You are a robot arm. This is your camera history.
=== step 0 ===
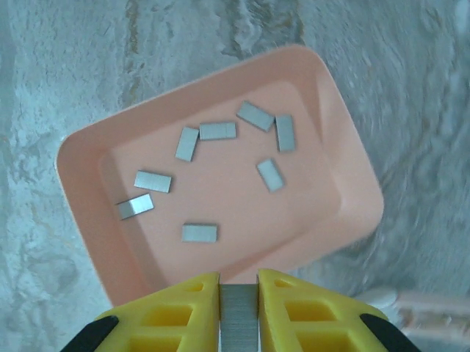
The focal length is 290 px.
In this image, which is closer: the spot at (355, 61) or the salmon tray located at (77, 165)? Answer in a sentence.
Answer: Of the spot at (355, 61) and the salmon tray located at (77, 165), nearest the camera position is the salmon tray located at (77, 165).
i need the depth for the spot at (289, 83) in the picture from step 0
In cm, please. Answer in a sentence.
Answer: The z-distance from the camera to the spot at (289, 83) in the picture from step 0 is 22.2 cm.
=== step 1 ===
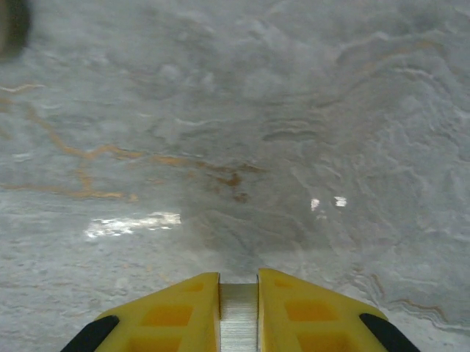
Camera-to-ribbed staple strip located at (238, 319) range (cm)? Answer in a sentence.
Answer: Relative to the camera, the ribbed staple strip located at (238, 319) sits at a depth of 9.4 cm.
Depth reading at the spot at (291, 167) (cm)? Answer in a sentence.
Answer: The camera sees the spot at (291, 167) at a depth of 9.6 cm.
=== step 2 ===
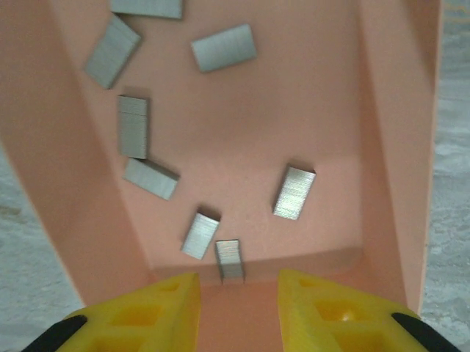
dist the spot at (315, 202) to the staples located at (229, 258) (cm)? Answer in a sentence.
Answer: From the spot at (315, 202) to the staples located at (229, 258) it is 5.5 cm.
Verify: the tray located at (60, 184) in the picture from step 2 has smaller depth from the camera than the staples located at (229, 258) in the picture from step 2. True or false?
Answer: True
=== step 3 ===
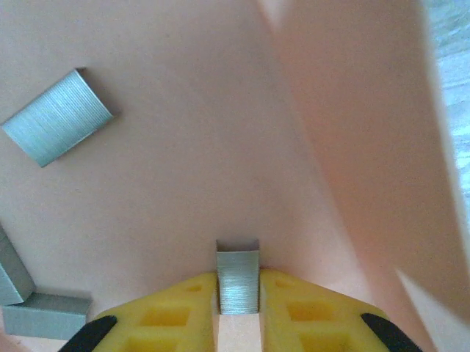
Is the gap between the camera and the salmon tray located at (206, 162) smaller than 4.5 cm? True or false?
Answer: False
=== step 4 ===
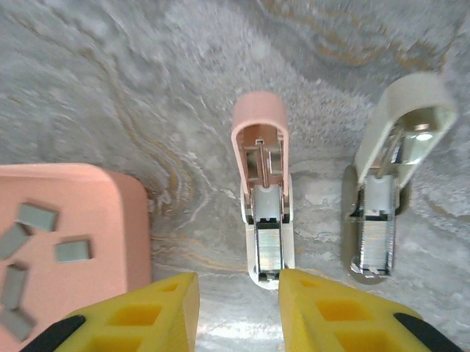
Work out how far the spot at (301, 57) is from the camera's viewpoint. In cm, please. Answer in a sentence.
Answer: In camera coordinates, the spot at (301, 57) has a depth of 16.9 cm.
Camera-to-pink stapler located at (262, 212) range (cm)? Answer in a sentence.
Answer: The range from the camera to the pink stapler located at (262, 212) is 15.3 cm.
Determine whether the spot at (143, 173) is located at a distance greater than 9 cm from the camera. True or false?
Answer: True
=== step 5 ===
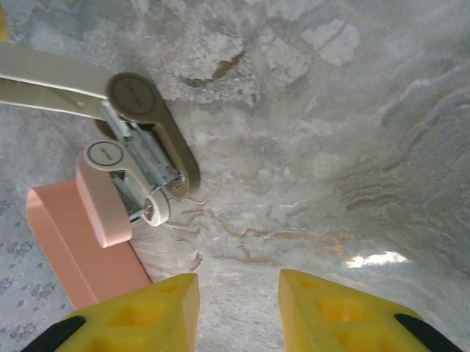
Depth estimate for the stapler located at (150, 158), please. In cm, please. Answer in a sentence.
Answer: The distance from the camera to the stapler located at (150, 158) is 13.9 cm.
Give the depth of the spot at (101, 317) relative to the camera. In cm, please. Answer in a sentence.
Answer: The camera is separated from the spot at (101, 317) by 6.4 cm.
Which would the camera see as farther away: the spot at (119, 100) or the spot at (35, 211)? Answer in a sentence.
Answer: Ranking the spot at (119, 100) and the spot at (35, 211) by depth, the farther comes out as the spot at (35, 211).
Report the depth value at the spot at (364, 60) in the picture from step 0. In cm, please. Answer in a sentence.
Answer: Measured from the camera, the spot at (364, 60) in the picture from step 0 is 22.9 cm away.
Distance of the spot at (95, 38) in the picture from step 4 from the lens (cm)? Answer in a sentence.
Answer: The estimated depth of the spot at (95, 38) in the picture from step 4 from the camera is 18.6 cm.
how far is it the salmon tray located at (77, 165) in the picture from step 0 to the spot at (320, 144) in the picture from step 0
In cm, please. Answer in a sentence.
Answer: A straight line from the salmon tray located at (77, 165) in the picture from step 0 to the spot at (320, 144) in the picture from step 0 would be 17.4 cm long.
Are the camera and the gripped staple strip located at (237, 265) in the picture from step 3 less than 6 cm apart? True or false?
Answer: False
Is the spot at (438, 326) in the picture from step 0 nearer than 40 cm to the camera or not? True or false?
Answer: True
